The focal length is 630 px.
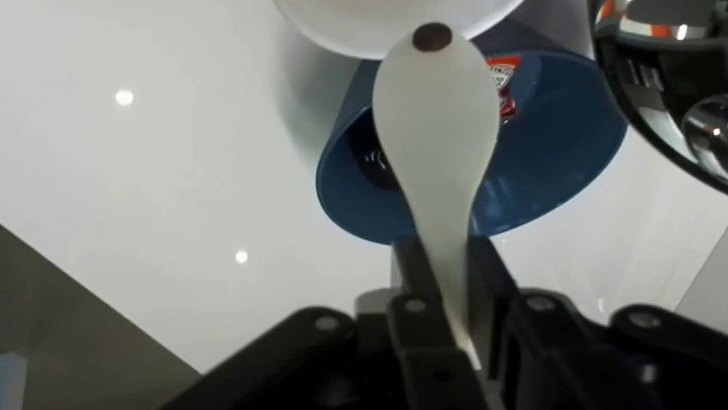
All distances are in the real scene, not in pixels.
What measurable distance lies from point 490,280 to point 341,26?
11.7 cm

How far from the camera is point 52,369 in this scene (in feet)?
8.267

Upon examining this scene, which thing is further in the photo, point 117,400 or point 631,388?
point 117,400

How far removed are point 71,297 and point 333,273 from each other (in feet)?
5.770

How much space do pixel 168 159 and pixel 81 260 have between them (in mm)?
157

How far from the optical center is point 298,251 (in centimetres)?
58.3

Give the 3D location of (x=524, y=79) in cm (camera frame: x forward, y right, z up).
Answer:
(39.7, 10.0, 7.9)

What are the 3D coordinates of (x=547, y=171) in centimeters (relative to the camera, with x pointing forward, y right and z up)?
(39.7, 11.3, 2.1)

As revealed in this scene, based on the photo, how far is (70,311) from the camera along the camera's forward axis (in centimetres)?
217.0

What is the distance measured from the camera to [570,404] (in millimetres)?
98

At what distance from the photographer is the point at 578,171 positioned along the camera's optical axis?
1.244 feet

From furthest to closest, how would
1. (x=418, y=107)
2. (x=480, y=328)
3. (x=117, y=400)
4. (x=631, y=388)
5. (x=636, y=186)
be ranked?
(x=117, y=400)
(x=636, y=186)
(x=418, y=107)
(x=480, y=328)
(x=631, y=388)

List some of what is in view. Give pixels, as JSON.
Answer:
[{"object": "red wrapper", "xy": [502, 83]}]

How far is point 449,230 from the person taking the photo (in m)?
0.164

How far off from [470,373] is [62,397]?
3.099 meters

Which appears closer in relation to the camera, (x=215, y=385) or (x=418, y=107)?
(x=215, y=385)

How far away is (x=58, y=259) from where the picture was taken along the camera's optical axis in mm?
511

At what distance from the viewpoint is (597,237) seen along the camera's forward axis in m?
0.671
